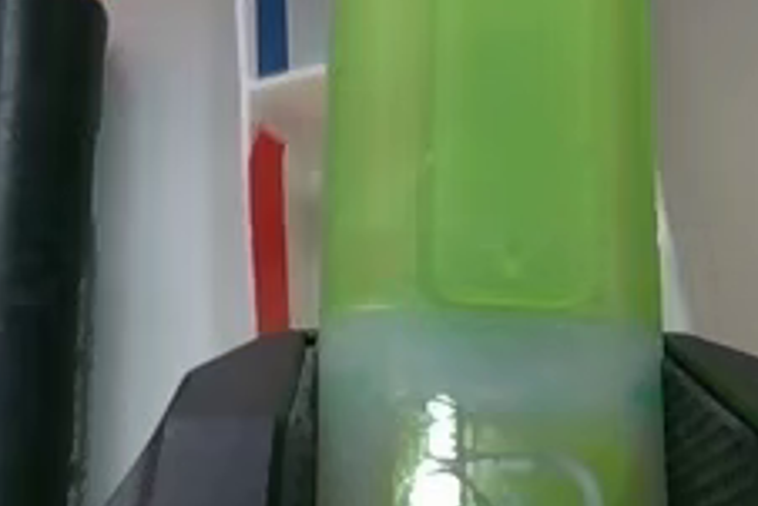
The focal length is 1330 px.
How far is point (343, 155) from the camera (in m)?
0.097
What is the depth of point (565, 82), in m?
0.096
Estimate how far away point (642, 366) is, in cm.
9.0
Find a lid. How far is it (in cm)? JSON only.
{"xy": [488, 41], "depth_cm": 9.7}
